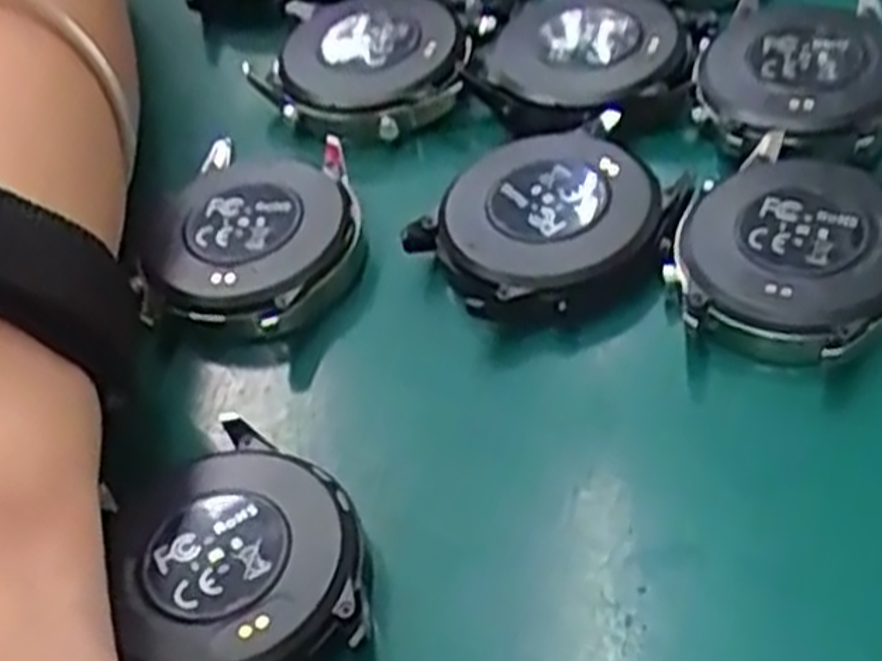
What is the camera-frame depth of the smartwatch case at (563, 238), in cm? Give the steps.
Edge pixels: (401, 234), (674, 232)
Physical span parallel to the image plane ≈ 5.4 cm
Apparent span = √((674 - 401)² + (234 - 232)²) = 273 px
Focal length ≈ 1100 px
Distance = focal length · physical span / apparent span = 1100 · 5.4 / 273 = 21.8 cm
